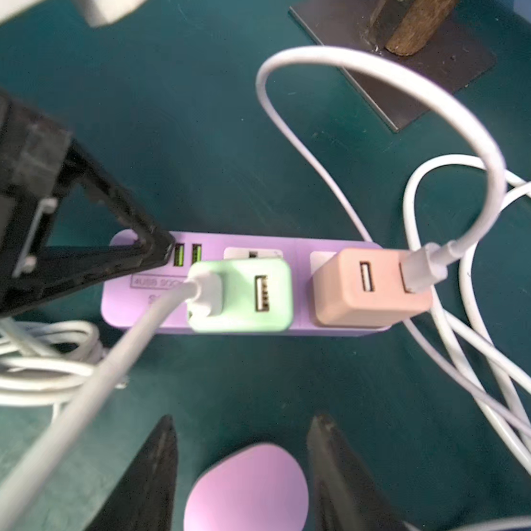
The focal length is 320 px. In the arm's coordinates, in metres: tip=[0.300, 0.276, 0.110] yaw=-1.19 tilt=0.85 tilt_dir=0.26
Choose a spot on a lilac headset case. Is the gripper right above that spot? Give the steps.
Lilac headset case: at (245, 502)
Spot straight below the gripper: (223, 415)
Offset right in the picture ≈ 0.009 m
Offset up in the picture ≈ -0.035 m
Picture right, in the arm's axes = (cos(yaw), sin(yaw)) = (cos(-1.19), sin(-1.19)) = (0.372, -0.928)
Picture up, in the arm's axes = (-sin(yaw), cos(yaw)) = (0.928, 0.372)
Move = offset right · picture right + offset up · picture up = 0.009 · (0.372, -0.928) + (-0.035) · (0.928, 0.372) = (-0.029, -0.021) m
New position = tip + move = (0.300, 0.276) + (-0.029, -0.021) = (0.271, 0.255) m
Length of the move = √((-0.029)² + (-0.021)²) = 0.036 m
Lined up (within 0.02 m)? 0.036 ≥ 0.02, so no
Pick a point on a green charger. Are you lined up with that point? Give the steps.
Green charger: at (240, 294)
Spot straight below the gripper: (223, 415)
Offset right in the picture ≈ -0.002 m
Offset up in the picture ≈ 0.045 m
Picture right, in the arm's axes = (cos(yaw), sin(yaw)) = (cos(-1.19), sin(-1.19)) = (0.372, -0.928)
Picture up, in the arm's axes = (-sin(yaw), cos(yaw)) = (0.928, 0.372)
Move = offset right · picture right + offset up · picture up = -0.002 · (0.372, -0.928) + 0.045 · (0.928, 0.372) = (0.041, 0.019) m
New position = tip + move = (0.300, 0.276) + (0.041, 0.019) = (0.341, 0.295) m
Length of the move = √(0.041² + 0.019²) = 0.045 m
Lined up (within 0.02 m)? 0.045 ≥ 0.02, so no
